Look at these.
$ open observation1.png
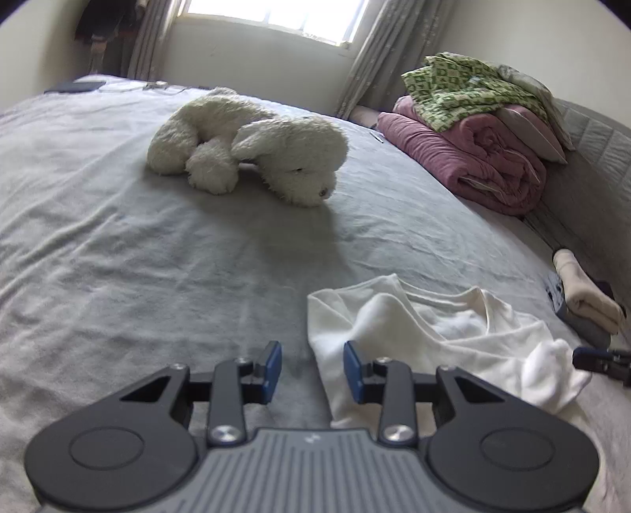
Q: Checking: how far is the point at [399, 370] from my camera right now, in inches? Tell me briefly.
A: Roughly 3.7 inches from the viewpoint.
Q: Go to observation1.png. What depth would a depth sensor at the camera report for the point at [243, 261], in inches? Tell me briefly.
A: Around 10.0 inches.
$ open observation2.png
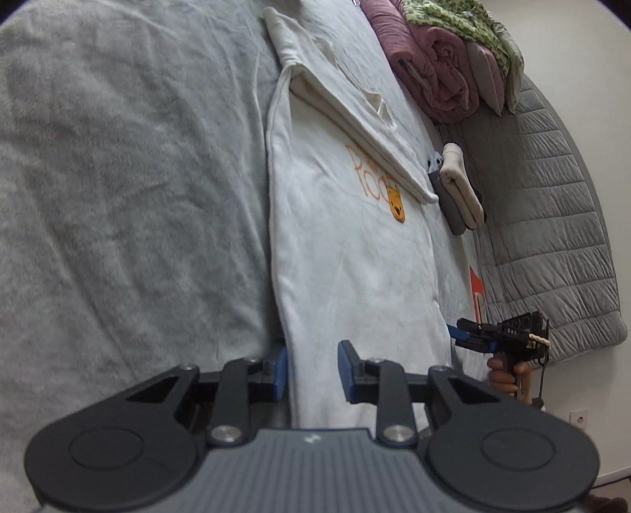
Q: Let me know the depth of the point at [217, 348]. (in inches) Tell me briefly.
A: I'd say 4.8 inches.
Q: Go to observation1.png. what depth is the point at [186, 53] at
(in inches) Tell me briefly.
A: 62.2 inches or so.
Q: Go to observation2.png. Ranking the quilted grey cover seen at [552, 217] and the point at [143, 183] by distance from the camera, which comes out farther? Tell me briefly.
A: The quilted grey cover seen at [552, 217] is the more distant one.
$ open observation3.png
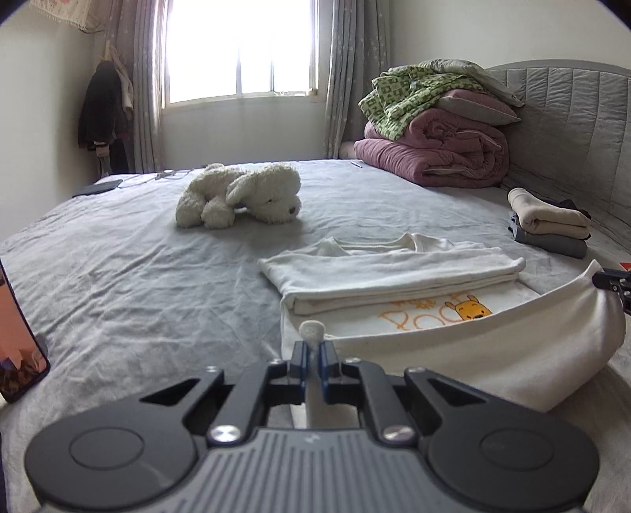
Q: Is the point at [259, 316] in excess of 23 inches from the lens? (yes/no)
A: No.
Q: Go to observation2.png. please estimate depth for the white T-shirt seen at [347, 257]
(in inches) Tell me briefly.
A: Looks like 8.7 inches.
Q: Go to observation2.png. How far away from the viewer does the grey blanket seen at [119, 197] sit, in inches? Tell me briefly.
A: Roughly 3.8 inches from the viewpoint.
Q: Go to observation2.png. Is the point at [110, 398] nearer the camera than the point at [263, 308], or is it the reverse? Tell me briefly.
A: I'd say the point at [110, 398].
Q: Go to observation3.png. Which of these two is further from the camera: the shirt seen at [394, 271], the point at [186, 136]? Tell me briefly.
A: The point at [186, 136] is further.
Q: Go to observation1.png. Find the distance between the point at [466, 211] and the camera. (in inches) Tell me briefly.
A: 27.9 inches, roughly.
